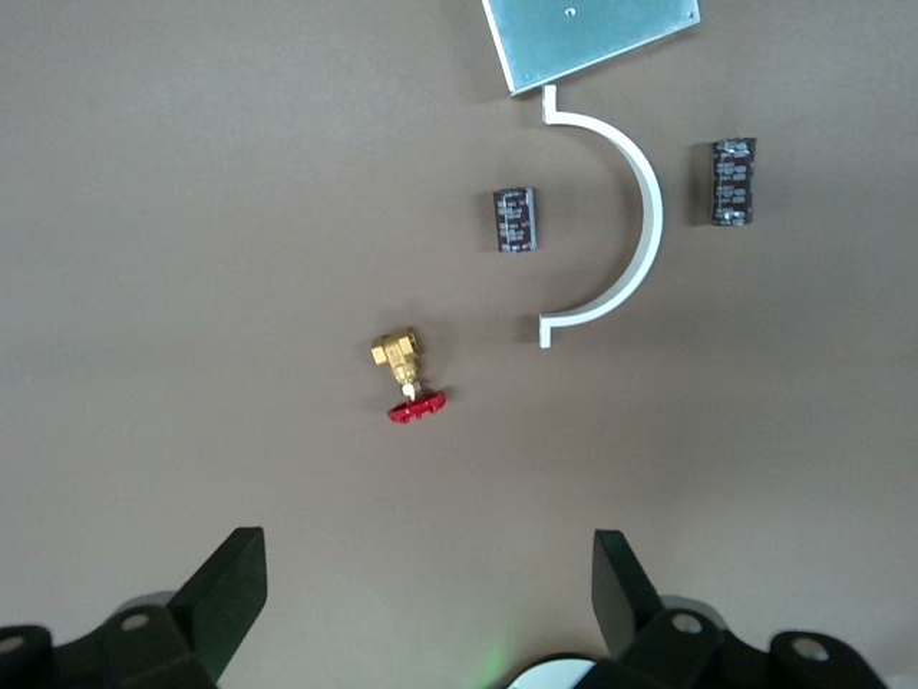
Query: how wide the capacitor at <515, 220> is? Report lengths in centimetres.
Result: 3 centimetres.
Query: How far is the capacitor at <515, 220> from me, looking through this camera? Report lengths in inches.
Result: 16 inches.
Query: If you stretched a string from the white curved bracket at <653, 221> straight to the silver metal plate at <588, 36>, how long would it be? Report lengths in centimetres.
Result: 14 centimetres.
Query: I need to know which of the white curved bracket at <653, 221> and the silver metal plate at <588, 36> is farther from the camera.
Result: The white curved bracket.
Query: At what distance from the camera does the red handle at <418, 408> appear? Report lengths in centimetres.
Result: 47 centimetres.
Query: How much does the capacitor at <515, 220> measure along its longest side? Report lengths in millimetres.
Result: 47 millimetres.
